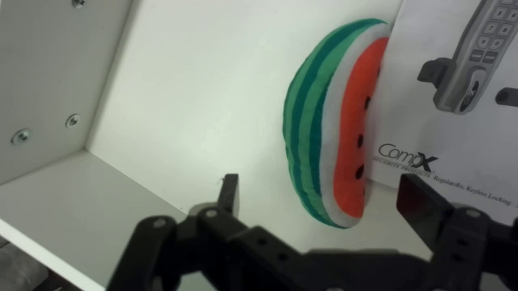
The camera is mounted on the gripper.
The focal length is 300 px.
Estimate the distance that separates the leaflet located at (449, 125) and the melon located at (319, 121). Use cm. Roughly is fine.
About 9 cm.
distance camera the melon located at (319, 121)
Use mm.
About 151 mm.
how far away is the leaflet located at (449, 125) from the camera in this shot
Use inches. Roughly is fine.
About 7 in.
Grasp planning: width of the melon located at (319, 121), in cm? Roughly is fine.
About 5 cm.
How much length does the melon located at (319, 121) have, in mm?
About 119 mm.
